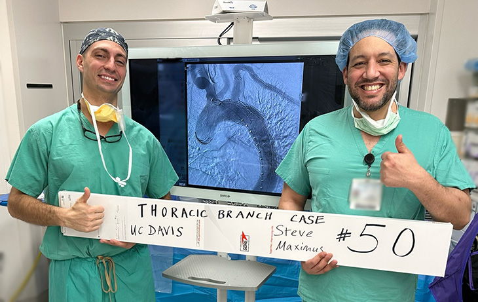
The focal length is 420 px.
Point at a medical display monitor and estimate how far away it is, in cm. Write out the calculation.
Position in the image: (232, 111)
Opposite edges: (133, 118), (344, 95)
Span in pixels = √((344 - 133)² + (118 - 95)²) = 212 px
Physical span ≈ 92.0 cm
Depth = focal length · physical span / span in pixels = 420 · 92.0 / 212 = 182.3 cm
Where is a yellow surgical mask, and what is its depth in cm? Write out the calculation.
Position in the image: (108, 116)
Opposite edges: (82, 92), (126, 185)
Span in pixels = √((126 - 82)² + (185 - 92)²) = 103 px
Physical span ≈ 36.4 cm
Depth = focal length · physical span / span in pixels = 420 · 36.4 / 103 = 148.4 cm
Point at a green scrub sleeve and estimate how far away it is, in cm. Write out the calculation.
Position in the image: (29, 164)
Opposite edges: (26, 193), (34, 125)
Span in pixels = √((34 - 26)² + (193 - 125)²) = 68 px
Physical span ≈ 24.0 cm
Depth = focal length · physical span / span in pixels = 420 · 24.0 / 68 = 148.2 cm
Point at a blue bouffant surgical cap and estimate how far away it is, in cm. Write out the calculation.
Position in the image: (380, 31)
Opposite edges: (340, 40), (414, 40)
Span in pixels = 414 - 340 = 74 px
Physical span ≈ 23.3 cm
Depth = focal length · physical span / span in pixels = 420 · 23.3 / 74 = 132.2 cm
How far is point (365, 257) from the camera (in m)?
1.310
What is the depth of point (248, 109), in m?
1.799
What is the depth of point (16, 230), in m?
2.176
